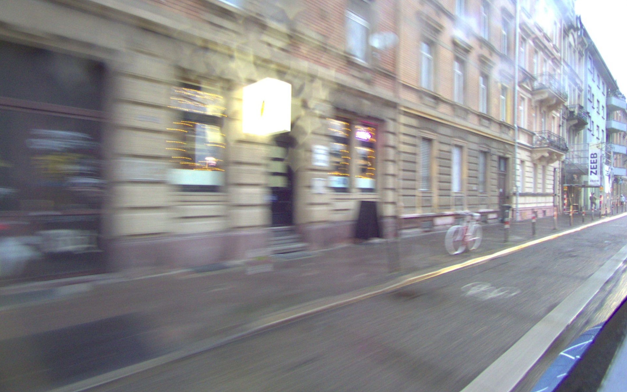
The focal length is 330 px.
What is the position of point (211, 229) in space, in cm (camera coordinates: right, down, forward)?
(-208, 66, 662)

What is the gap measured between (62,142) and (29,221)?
1.26m

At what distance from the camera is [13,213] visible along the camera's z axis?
4775 millimetres

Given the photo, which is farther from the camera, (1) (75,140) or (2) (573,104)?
(2) (573,104)

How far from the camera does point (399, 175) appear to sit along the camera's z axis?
34.5ft

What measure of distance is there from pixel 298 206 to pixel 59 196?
15.8 ft

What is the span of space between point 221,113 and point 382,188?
558cm

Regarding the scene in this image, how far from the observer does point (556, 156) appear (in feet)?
67.9

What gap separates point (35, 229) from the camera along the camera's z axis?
4942 mm

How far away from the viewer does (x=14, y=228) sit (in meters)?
4.78

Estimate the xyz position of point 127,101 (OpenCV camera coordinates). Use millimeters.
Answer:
(-3149, -1539, 5457)

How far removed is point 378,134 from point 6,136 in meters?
8.74

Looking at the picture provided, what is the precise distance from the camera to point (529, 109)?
1943cm

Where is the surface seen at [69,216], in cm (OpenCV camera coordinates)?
(-394, 32, 521)

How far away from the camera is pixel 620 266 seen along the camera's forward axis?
7.00 metres

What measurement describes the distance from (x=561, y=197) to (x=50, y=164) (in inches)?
1177

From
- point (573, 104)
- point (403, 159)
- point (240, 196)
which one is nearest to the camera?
point (240, 196)

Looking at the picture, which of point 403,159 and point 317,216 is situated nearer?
point 317,216

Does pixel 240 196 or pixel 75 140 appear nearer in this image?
pixel 75 140

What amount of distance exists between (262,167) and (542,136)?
1985 cm

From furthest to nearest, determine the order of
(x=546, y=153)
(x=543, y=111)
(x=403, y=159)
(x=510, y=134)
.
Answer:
1. (x=543, y=111)
2. (x=546, y=153)
3. (x=510, y=134)
4. (x=403, y=159)

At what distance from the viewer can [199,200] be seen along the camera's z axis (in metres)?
6.45

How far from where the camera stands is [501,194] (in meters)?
17.2
